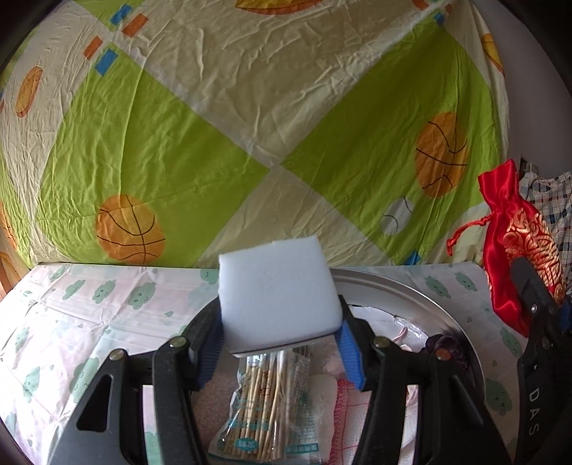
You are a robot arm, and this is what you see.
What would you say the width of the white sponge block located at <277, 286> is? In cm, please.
It's about 5.7 centimetres across.
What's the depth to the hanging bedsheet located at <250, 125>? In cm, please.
Roughly 24.8 centimetres.
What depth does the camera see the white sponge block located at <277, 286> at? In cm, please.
I'd estimate 10.6 centimetres.
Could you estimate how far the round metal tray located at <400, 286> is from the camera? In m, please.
I'd estimate 0.227 metres.
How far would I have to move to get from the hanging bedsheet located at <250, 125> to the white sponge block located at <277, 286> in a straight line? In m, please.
Just about 0.227 metres.
